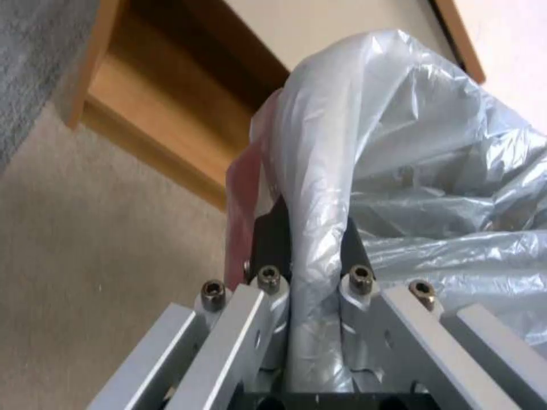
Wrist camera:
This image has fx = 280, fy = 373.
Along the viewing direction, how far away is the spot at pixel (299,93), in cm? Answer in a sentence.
The camera's distance to the spot at pixel (299,93) comes out to 10.8 centimeters.

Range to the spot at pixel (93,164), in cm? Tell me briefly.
The depth of the spot at pixel (93,164) is 42.8 centimeters.

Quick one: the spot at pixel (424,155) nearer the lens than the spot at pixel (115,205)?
Yes.

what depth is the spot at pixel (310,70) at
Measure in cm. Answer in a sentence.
The scene depth at the spot at pixel (310,70) is 11.1 centimeters.

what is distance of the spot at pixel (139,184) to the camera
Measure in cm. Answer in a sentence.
The estimated depth of the spot at pixel (139,184) from the camera is 46.9 centimeters.

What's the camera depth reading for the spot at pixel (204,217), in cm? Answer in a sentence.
Along the camera's viewing axis, the spot at pixel (204,217) is 54.0 centimeters out.

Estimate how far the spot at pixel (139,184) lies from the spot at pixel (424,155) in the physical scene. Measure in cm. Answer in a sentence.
Taking depth into account, the spot at pixel (424,155) and the spot at pixel (139,184) are 44.5 centimeters apart.

